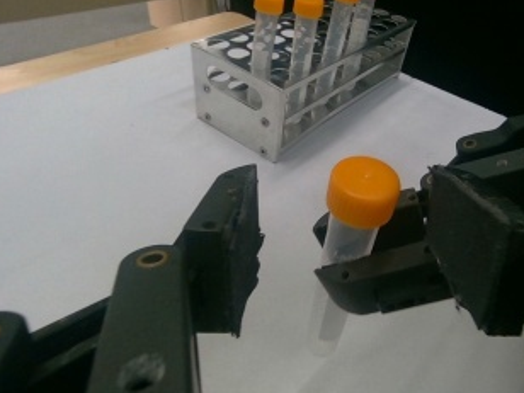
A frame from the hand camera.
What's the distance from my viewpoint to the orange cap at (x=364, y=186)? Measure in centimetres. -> 10.9
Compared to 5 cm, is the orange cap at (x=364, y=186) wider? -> Nope
